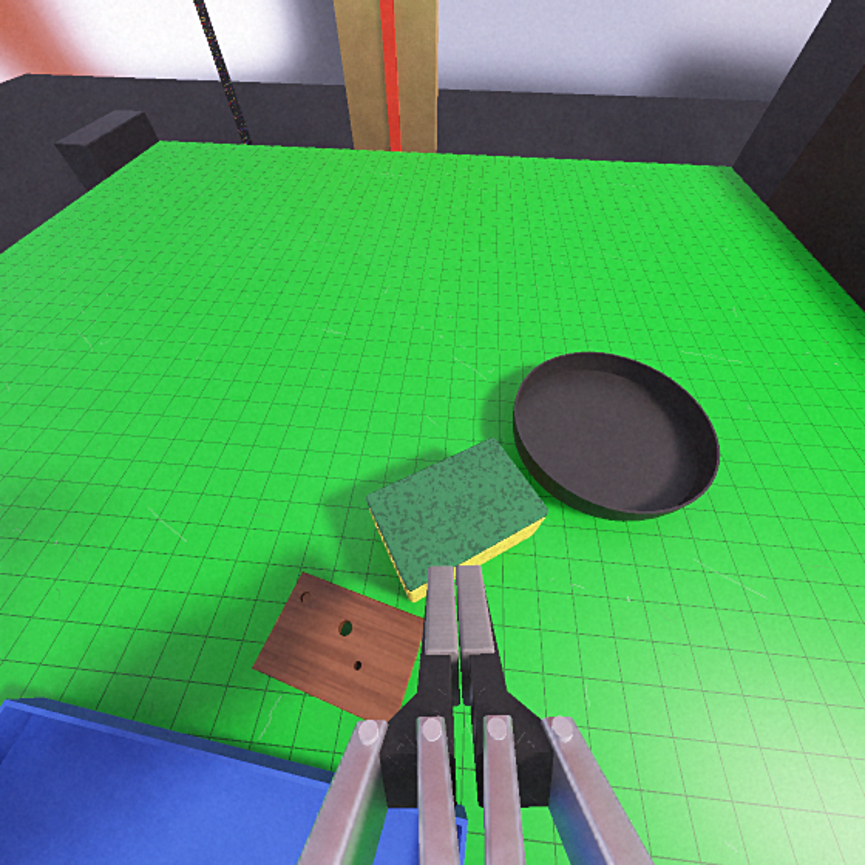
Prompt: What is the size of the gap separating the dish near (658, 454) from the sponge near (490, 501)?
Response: 0.021 metres

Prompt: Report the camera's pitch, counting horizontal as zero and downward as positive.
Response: 56 degrees

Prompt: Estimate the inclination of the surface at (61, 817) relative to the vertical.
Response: 90 degrees

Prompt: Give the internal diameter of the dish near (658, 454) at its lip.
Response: 0.139 metres

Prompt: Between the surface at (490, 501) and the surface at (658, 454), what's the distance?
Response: 0.148 metres

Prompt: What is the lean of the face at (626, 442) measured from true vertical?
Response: 90 degrees

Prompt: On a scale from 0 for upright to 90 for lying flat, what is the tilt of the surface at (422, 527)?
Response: 90 degrees

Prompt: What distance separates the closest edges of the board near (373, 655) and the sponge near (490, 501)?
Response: 0.006 metres

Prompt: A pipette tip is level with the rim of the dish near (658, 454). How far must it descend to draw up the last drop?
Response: 0.018 metres

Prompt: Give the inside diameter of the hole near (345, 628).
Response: 0.008 metres

